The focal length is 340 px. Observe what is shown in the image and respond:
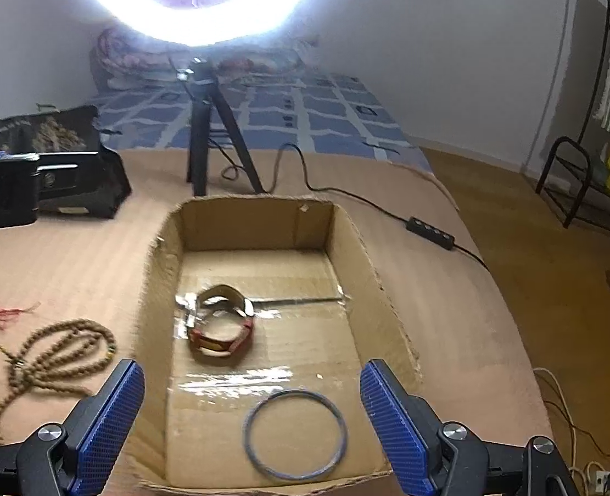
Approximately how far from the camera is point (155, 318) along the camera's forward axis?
22.7 cm

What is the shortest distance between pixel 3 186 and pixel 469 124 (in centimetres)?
194.5

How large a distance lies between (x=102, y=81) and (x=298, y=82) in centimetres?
71.8

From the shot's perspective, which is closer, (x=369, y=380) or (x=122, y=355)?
(x=369, y=380)

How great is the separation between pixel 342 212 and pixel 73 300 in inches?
11.14

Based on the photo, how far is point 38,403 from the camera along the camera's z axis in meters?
0.18

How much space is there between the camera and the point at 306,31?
0.92 meters

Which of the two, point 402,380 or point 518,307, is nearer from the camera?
point 402,380

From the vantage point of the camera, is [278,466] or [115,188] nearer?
[278,466]

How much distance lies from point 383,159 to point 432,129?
1.21 m

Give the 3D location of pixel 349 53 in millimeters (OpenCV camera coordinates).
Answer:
(237, -903, 1379)

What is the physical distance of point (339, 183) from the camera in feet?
1.69

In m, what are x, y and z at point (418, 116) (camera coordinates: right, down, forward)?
(0.604, -0.679, 1.591)

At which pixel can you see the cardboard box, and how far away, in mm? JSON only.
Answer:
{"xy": [375, 288], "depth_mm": 264}

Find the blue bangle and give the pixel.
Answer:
(295, 436)

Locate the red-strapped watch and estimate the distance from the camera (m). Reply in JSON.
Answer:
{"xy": [221, 329], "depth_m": 0.273}

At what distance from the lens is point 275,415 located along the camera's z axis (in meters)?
0.22

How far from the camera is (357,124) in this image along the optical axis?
82.4 cm

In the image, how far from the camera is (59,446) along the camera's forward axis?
0.177 feet

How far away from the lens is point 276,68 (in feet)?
3.34
